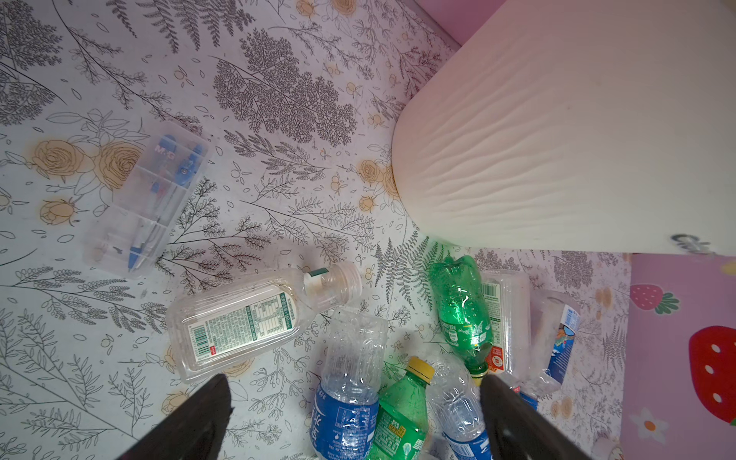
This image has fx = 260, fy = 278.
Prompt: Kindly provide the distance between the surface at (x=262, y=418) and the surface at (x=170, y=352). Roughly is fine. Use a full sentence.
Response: The distance of the surface at (x=262, y=418) from the surface at (x=170, y=352) is about 11 cm.

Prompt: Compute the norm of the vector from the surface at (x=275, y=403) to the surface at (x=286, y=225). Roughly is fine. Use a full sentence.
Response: In the real scene, the surface at (x=275, y=403) and the surface at (x=286, y=225) are separated by 17 cm, point to point.

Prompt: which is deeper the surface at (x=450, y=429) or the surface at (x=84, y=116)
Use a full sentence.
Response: Of the surface at (x=450, y=429) and the surface at (x=84, y=116), the one sitting further away is the surface at (x=450, y=429).

